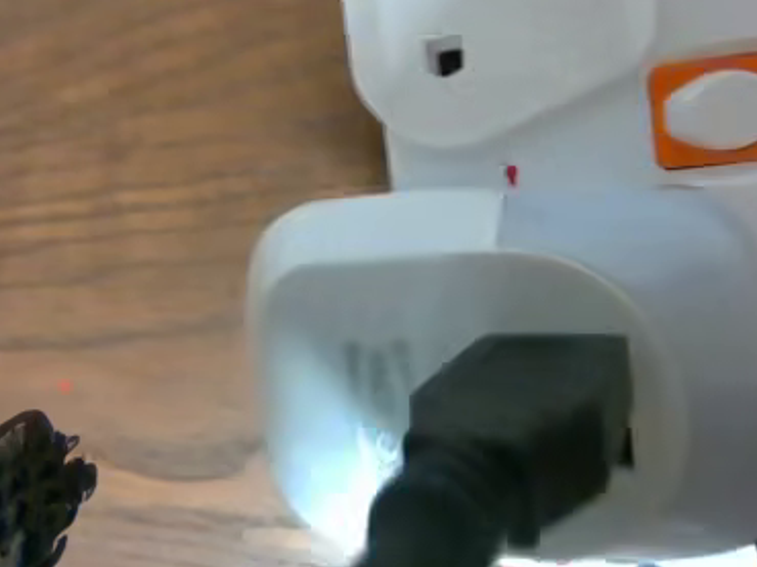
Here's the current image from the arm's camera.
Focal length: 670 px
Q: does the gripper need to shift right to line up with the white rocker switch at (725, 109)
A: yes
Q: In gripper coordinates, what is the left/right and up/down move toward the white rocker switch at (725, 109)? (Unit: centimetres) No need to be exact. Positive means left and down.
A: (-5, -4)
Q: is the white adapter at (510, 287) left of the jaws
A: no
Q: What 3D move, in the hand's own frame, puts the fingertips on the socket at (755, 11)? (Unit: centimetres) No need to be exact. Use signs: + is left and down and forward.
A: (-5, -6, 2)
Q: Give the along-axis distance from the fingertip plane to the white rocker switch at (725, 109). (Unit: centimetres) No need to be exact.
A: 2
